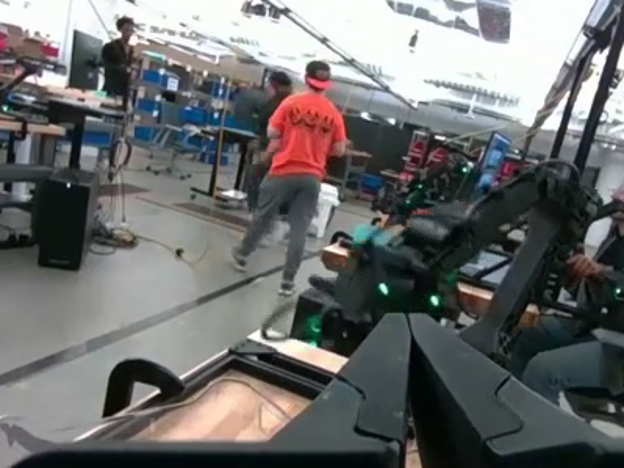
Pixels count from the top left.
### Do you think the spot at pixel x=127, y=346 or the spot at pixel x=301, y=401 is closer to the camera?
the spot at pixel x=301, y=401

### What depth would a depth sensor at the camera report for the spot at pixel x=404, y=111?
roughly 5.53 m

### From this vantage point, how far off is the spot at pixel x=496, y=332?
roughly 0.67 m

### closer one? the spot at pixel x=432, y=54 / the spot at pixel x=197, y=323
the spot at pixel x=197, y=323

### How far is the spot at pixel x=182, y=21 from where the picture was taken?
roughly 5.63 m

